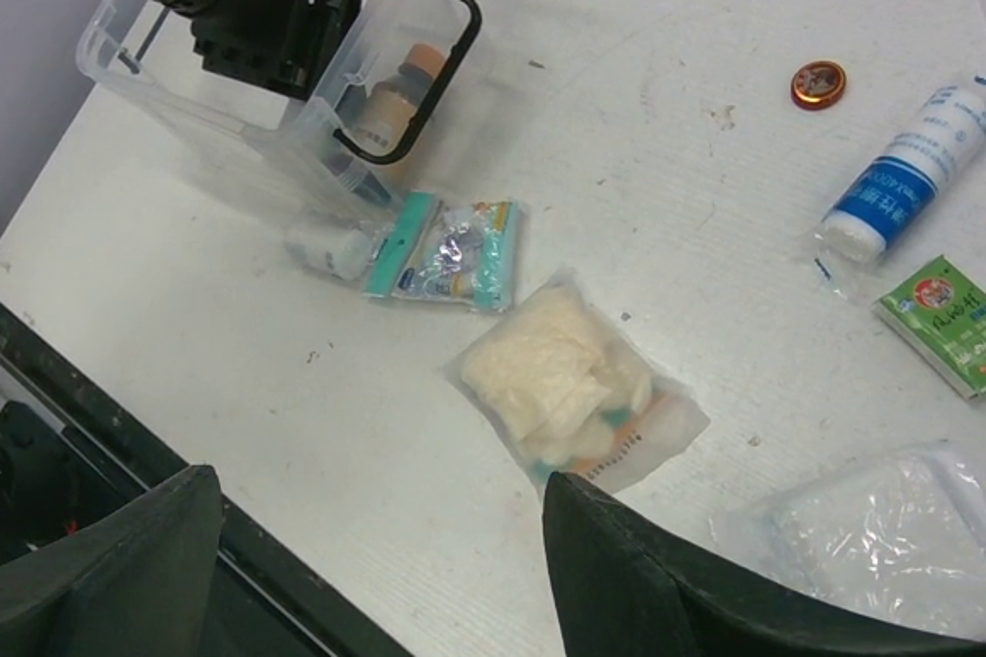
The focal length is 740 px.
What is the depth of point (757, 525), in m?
0.352
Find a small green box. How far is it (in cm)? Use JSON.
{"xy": [966, 335], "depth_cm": 32.1}
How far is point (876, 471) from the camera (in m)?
0.328
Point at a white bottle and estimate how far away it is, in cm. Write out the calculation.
Location: (935, 145)
Opposite edges: (883, 152), (933, 198)
Apparent size = √((933 − 883)² + (198 − 152)²) = 68 px
Actual size ≈ 3.1 cm
Depth = focal length × actual size ÷ apparent size = 740 × 3.1 ÷ 68 = 33.7 cm
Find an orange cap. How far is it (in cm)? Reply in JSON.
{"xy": [426, 51], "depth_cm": 47.9}
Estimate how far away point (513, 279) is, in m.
0.444
